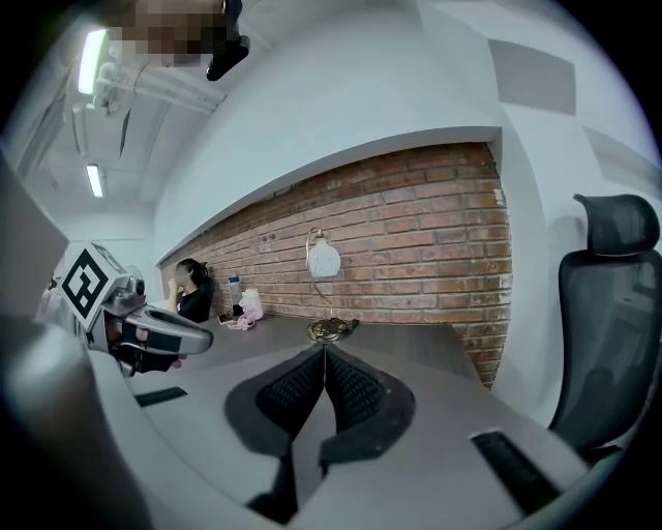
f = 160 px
Prompt: The spot at pixel 234,154 is how far from the spot at pixel 308,153? Report lengths in centimetres. Answer in JSON.
Response: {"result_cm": 59.5}

Prompt: For this image, determine the depth of the spot at pixel 253,387. Report lengths in centimetres. Answer in JSON.
Response: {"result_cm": 5.6}

Prompt: Is the distance from the camera to the spot at pixel 205,195 smaller than the distance from the camera to the spot at pixel 234,154? Answer in JSON.
Response: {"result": false}

Prompt: What distance is the spot at pixel 252,313 from the camera at? Report lengths in centimetres. Answer in JSON.
Response: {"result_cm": 73.9}

